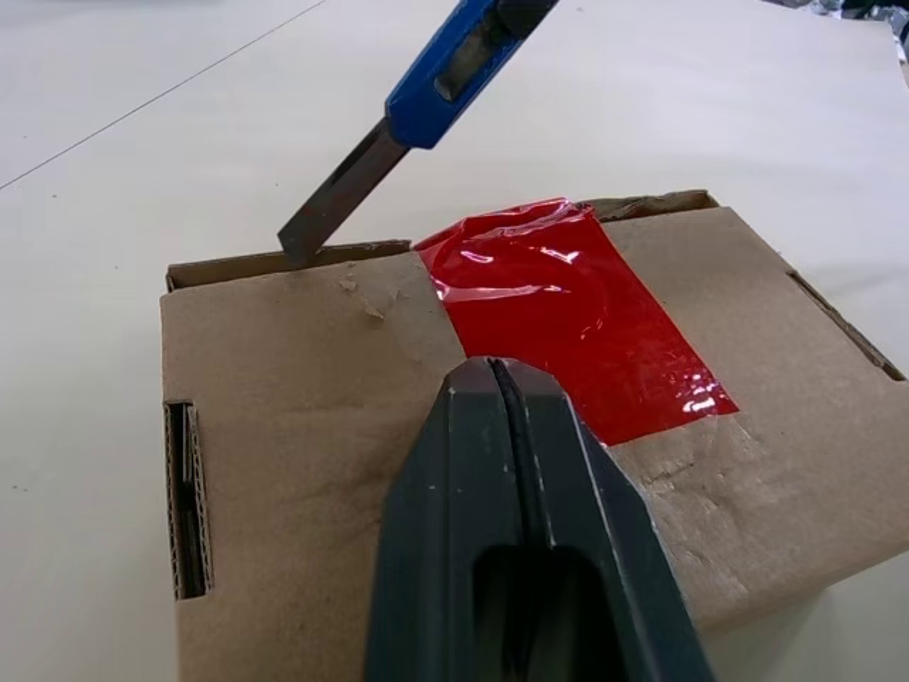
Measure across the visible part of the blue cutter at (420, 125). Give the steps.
Actual size: about 1.3 cm
Edge pixels: (387, 97), (438, 141)
Size in the image = sqrt((438 - 387)^2 + (141 - 97)^2) = 67 px
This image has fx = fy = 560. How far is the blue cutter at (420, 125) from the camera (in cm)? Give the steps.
Depth = focal length * actual size / size in the image = 560 * 1.3 / 67 = 10.9 cm
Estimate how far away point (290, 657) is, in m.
0.072
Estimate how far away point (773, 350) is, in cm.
12.2
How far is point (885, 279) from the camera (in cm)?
23.6
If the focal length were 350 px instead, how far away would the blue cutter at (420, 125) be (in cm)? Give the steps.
Depth = focal length * actual size / size in the image = 350 * 1.3 / 67 = 6.8 cm
